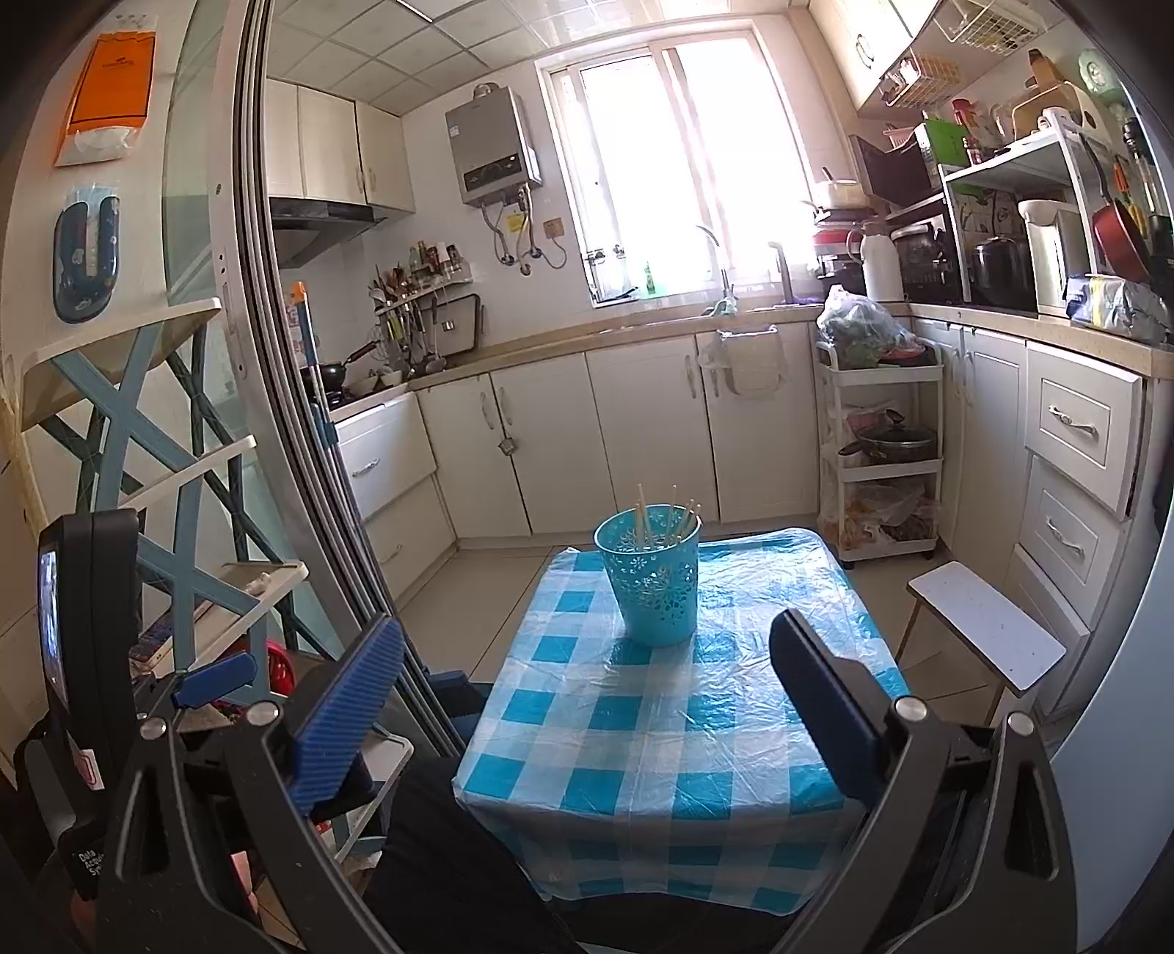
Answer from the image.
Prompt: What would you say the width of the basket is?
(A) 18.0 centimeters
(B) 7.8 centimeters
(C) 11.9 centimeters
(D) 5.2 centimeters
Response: C

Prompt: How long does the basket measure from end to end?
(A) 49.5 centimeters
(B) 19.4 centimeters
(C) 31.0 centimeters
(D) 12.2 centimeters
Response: B

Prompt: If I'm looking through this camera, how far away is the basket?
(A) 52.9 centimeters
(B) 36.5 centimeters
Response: A

